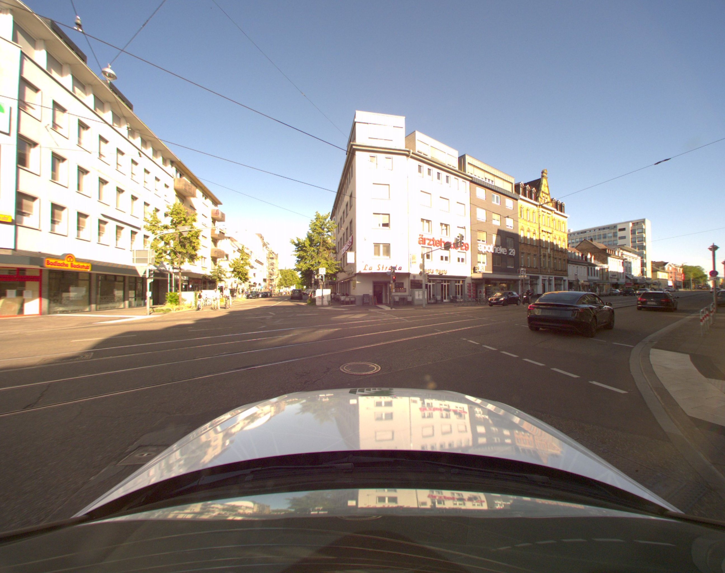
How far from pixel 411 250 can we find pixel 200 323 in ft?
69.9

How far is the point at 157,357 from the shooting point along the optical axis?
236 inches

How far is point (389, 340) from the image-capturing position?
792 centimetres

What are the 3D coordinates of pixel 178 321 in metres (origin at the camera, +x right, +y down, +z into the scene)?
(-9.66, 1.84, 13.84)

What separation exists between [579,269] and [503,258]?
108 ft

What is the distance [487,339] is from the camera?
8.10 m

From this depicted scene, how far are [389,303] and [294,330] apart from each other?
1917 centimetres

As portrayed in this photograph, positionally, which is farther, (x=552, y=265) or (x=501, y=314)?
(x=552, y=265)

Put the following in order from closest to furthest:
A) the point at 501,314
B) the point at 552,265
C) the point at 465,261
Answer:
the point at 501,314, the point at 465,261, the point at 552,265

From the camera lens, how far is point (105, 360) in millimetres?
5695

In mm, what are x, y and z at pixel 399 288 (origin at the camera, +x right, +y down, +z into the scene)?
(3316, 322, 28314)

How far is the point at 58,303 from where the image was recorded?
16824mm

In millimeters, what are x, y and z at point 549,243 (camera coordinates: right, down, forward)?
(33113, -7427, 49462)

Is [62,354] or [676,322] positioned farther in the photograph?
[676,322]

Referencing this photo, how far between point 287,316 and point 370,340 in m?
9.05

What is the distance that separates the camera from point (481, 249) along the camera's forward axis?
36454mm

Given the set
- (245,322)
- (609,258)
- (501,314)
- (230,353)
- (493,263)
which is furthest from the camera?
(609,258)

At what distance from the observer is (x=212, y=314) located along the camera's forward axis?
18.4m

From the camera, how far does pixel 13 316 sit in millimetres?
14642

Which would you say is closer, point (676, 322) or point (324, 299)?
point (676, 322)

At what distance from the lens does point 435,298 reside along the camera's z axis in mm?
31367

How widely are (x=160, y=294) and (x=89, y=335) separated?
23.8 m

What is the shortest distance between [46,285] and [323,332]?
1864cm
